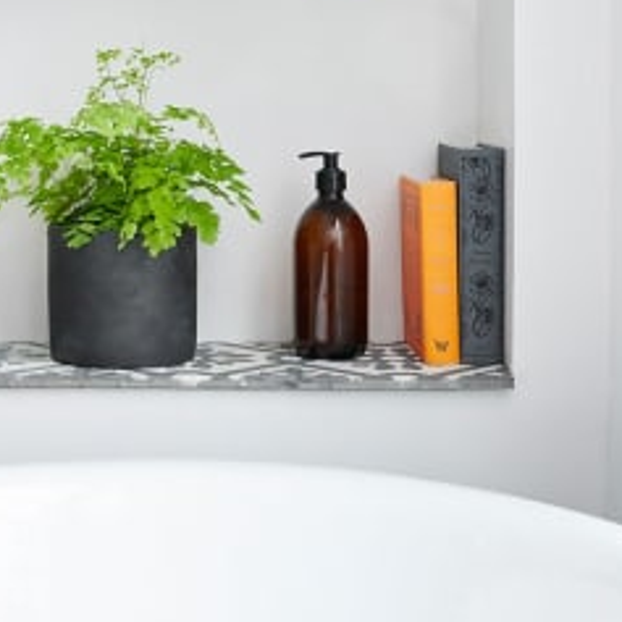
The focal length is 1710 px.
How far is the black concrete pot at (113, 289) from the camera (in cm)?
175.6
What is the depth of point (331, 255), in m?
1.812
